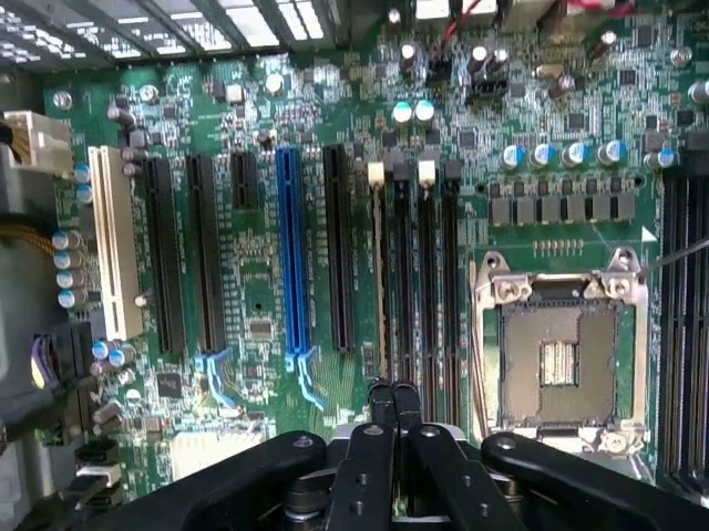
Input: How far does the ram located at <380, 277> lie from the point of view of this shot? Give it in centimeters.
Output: Looks like 18.6 centimeters.
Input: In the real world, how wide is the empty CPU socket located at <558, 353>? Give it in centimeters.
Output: That'd be about 4.8 centimeters.
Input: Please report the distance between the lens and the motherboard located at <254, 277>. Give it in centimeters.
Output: Approximately 20.2 centimeters.
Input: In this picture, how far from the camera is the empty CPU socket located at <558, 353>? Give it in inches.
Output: I'd say 7.6 inches.
